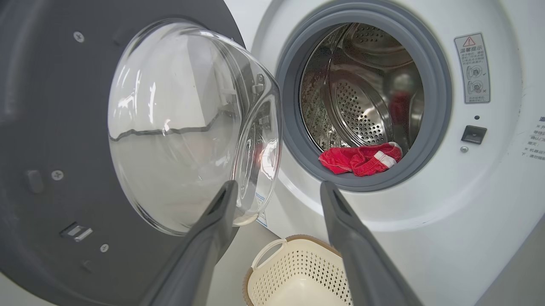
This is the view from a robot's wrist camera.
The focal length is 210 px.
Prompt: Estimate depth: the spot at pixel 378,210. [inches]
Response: I'd estimate 16.1 inches.

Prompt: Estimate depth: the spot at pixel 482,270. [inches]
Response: I'd estimate 11.6 inches.

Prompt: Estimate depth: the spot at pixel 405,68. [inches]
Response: I'd estimate 22.5 inches.

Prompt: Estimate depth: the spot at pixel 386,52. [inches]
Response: I'd estimate 22.9 inches.

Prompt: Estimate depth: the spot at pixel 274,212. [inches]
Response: I'd estimate 26.3 inches.

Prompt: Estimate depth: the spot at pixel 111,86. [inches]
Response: I'd estimate 6.9 inches.

